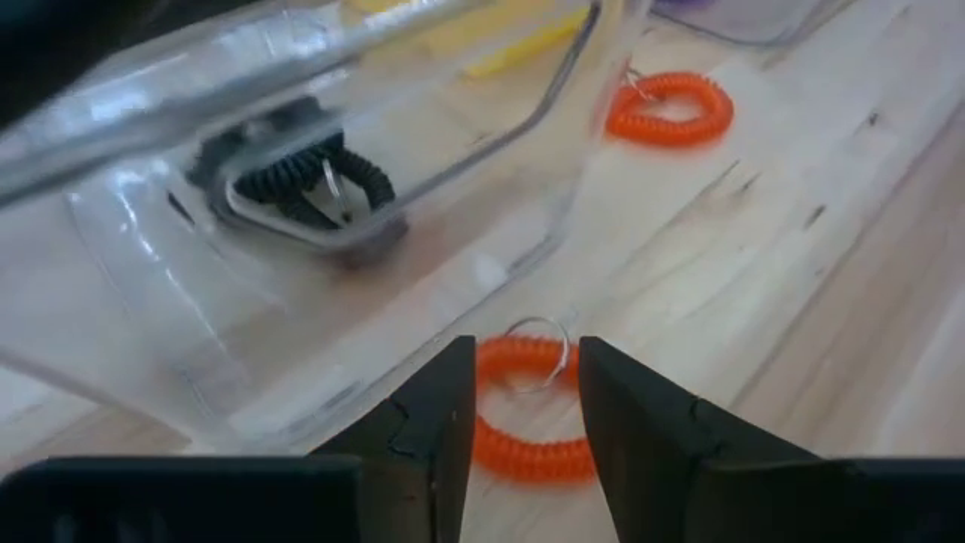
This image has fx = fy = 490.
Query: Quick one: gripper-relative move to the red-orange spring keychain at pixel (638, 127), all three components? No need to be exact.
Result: 6 centimetres to the right; 4 centimetres up; 12 centimetres forward
